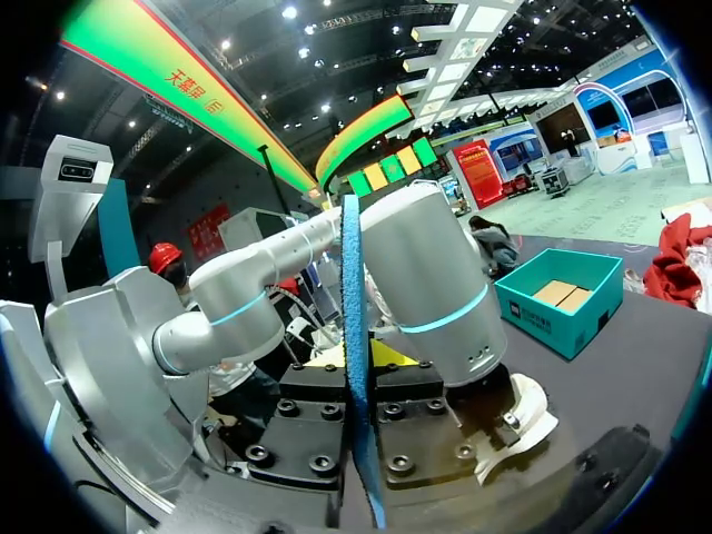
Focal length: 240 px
How much distance separates the camera from the point at x=299, y=286?
A. 1.73 m
B. 2.66 m
B.
In this picture, how far from the camera is the point at x=320, y=62?
A. 8.34 m
B. 4.43 m
B.
please estimate depth for the point at x=327, y=94
A. 5.70 m
B. 2.99 m
A.
I'd like to know the distance between the point at x=527, y=294 and the point at x=287, y=172.
A. 15.29 m
B. 7.84 m
B.
which of the point at x=527, y=294 and the point at x=194, y=100 does the camera see from farther away
A. the point at x=527, y=294
B. the point at x=194, y=100
B.
How far into the scene is the point at x=287, y=172, counting from the camera?
A. 7.30 m
B. 10.72 m
A.
Please determine how far apart the point at x=194, y=100 and the point at x=536, y=122 are.
A. 9.70 m
B. 2.47 m
C. 3.89 m
D. 6.14 m
A.
How far off is the point at x=327, y=94 from the point at x=299, y=286?
A. 2.33 m
B. 1.46 m
C. 5.95 m
D. 3.72 m
C.
